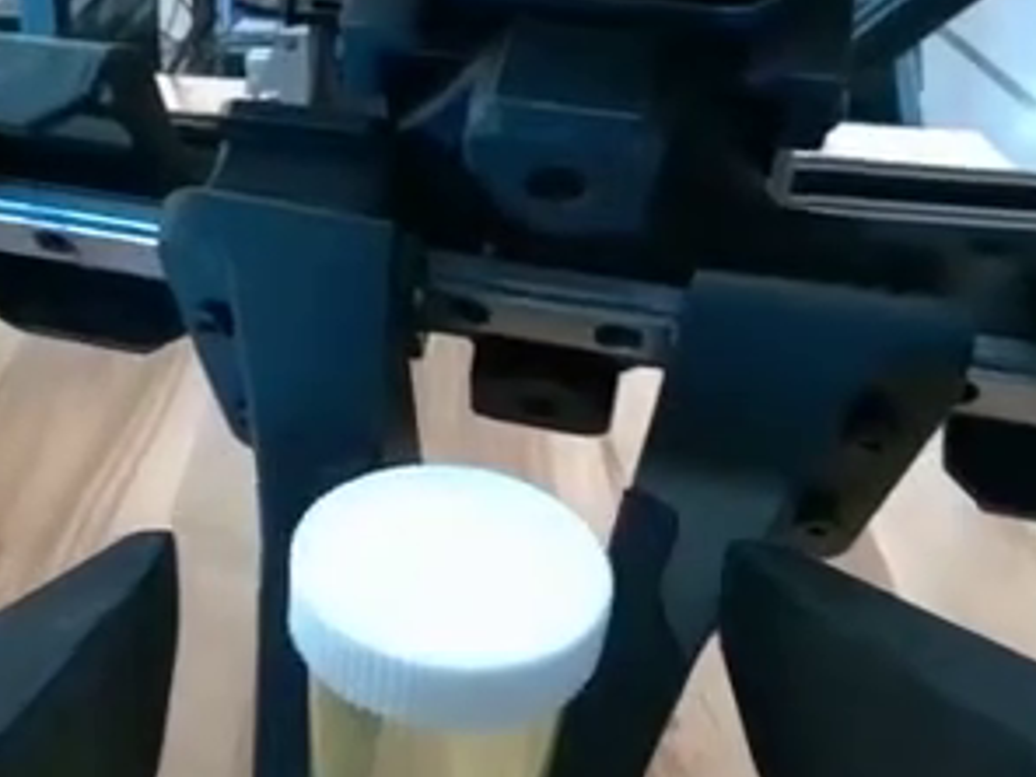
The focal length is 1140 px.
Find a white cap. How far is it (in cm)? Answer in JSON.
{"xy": [449, 565], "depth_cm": 9.6}
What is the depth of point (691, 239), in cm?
13.5
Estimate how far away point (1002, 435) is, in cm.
14.8
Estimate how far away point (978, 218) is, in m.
0.137
